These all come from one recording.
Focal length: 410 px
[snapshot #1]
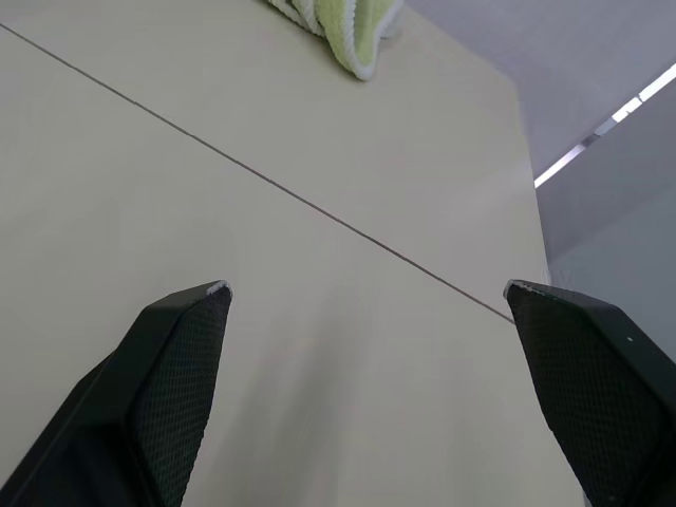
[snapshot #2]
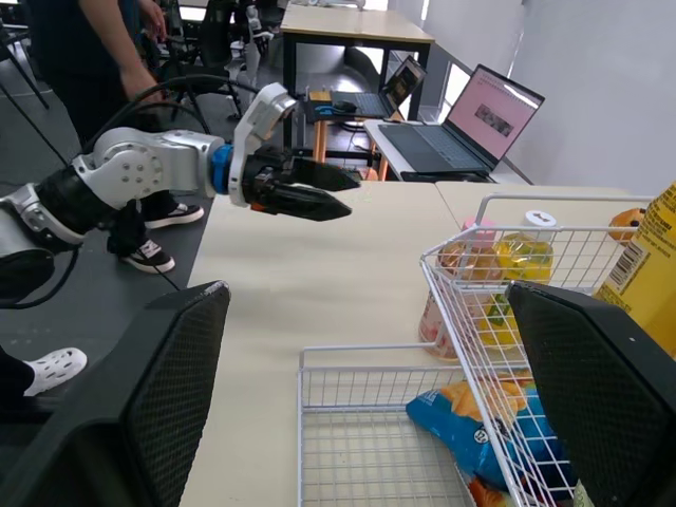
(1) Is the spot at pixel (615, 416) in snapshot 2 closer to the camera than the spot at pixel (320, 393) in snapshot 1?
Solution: Yes.
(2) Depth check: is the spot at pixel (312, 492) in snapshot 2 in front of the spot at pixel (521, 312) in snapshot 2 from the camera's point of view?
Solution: No.
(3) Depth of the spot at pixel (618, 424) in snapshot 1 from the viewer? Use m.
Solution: Roughly 0.063m.
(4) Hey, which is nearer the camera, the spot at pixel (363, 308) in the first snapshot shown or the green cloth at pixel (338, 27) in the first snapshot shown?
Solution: The spot at pixel (363, 308) in the first snapshot shown.
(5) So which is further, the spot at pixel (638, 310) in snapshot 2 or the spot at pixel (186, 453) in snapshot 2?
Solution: The spot at pixel (638, 310) in snapshot 2.
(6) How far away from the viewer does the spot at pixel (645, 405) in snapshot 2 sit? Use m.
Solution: Roughly 0.060m.
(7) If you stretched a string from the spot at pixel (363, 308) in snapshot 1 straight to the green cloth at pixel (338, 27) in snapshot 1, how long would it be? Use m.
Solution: Roughly 0.225m.
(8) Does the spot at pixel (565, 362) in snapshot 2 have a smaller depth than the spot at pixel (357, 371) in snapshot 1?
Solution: Yes.
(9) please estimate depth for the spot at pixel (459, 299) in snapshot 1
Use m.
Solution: Roughly 0.248m.
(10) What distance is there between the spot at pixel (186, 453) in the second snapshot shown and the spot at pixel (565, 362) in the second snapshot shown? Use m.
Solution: Roughly 0.073m.
